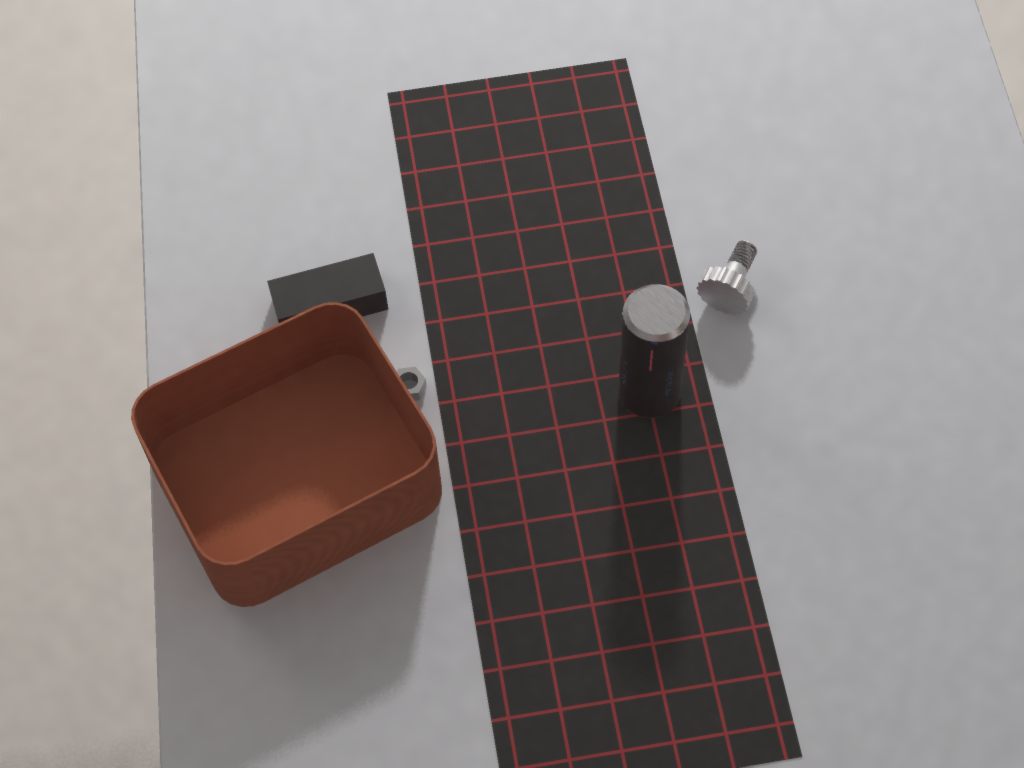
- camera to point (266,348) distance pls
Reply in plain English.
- Maybe 1.47 m.
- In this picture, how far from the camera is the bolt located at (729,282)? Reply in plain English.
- The camera is 1.51 m from the bolt located at (729,282).
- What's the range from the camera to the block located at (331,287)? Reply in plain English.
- I'd estimate 1.54 m.
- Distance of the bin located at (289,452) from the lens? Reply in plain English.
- Close to 1.49 m.
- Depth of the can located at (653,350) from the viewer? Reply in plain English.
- Looks like 1.40 m.
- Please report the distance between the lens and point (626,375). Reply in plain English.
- That's 1.46 m.
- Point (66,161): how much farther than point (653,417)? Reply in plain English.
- Looks like 0.98 m.
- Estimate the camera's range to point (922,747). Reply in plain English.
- The camera is 1.36 m from point (922,747).
